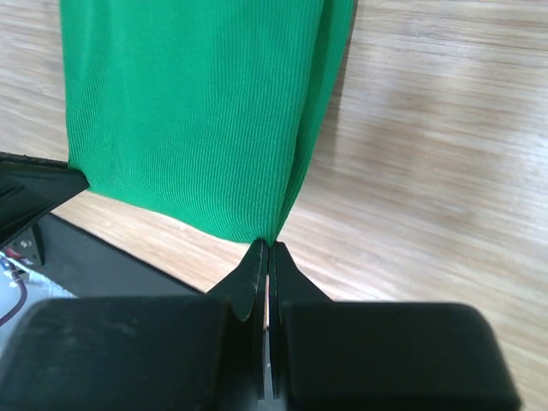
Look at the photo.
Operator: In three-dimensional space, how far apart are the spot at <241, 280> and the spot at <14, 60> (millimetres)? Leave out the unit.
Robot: 311
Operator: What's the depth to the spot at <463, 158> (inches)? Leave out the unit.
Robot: 5.7
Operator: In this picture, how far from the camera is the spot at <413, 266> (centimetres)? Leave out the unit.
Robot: 17.6
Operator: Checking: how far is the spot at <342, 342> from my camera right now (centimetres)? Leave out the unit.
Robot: 3.2
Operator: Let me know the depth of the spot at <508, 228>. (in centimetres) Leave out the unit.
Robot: 14.6
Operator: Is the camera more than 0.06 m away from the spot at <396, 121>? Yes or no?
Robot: Yes
